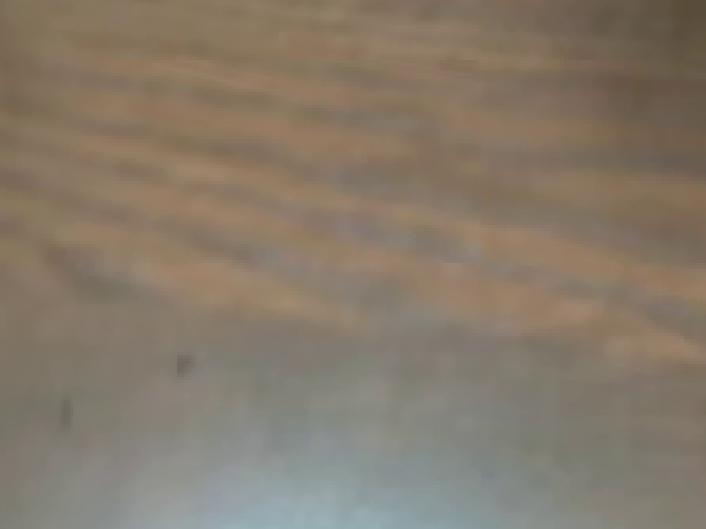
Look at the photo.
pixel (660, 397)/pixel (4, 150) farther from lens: pixel (4, 150)
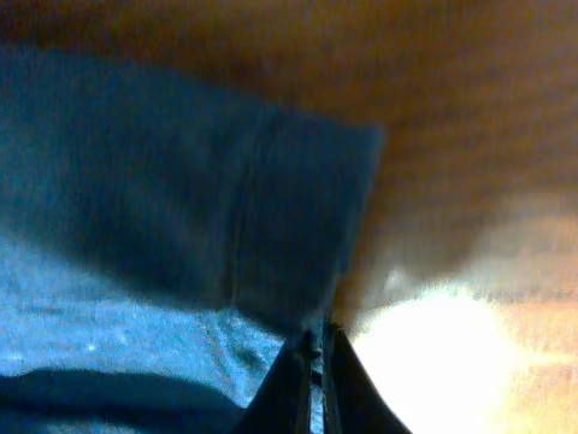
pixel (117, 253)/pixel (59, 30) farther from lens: pixel (117, 253)
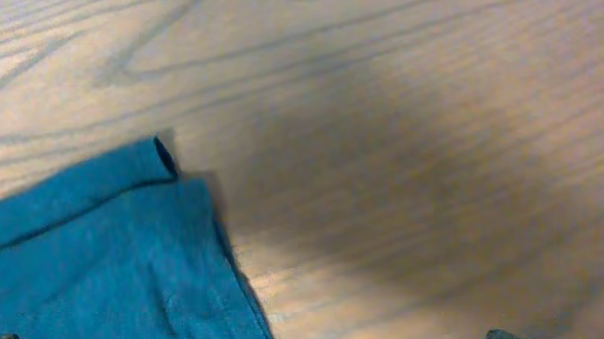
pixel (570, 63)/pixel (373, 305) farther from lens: pixel (570, 63)
